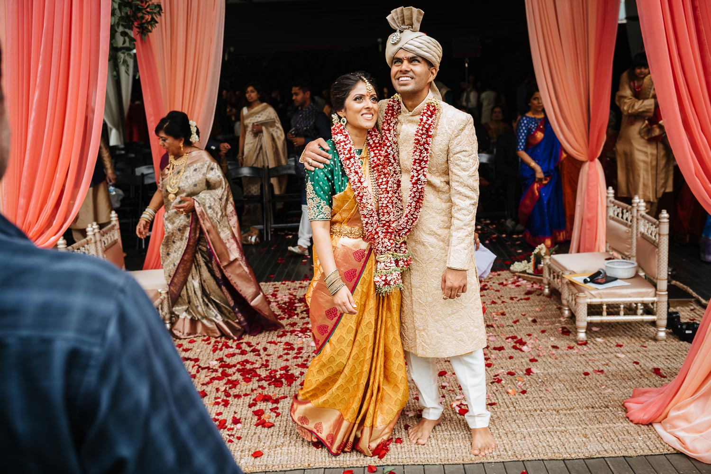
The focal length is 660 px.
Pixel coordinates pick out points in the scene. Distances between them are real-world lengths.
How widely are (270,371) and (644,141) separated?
3903mm

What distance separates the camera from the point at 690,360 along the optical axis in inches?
109

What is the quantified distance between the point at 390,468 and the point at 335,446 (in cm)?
26

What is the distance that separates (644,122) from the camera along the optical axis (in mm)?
5645

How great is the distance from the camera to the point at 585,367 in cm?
355

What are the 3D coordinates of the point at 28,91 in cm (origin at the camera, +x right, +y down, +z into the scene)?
(-146, -65, 293)

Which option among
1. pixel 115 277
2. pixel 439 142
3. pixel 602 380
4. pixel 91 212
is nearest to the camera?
pixel 115 277

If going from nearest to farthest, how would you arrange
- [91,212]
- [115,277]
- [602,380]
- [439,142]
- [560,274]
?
1. [115,277]
2. [439,142]
3. [602,380]
4. [560,274]
5. [91,212]

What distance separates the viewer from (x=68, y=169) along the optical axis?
2996mm

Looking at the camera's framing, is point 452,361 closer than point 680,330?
Yes

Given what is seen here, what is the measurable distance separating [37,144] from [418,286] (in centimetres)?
179

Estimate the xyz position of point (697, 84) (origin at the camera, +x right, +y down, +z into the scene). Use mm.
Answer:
(1366, -611, 2627)

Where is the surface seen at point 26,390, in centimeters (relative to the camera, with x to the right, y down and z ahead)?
(-31, 15, 62)

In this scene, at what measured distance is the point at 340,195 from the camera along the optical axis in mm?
2674

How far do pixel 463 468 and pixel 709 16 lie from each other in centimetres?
203

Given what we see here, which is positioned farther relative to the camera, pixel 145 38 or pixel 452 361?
pixel 145 38

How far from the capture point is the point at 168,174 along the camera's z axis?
4262 mm

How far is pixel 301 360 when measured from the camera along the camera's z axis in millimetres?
3926

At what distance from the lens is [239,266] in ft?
14.1

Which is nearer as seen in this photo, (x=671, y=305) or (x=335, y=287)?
(x=335, y=287)

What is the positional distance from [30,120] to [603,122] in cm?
370

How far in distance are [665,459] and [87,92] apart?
2914 mm

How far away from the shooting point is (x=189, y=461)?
0.71 metres
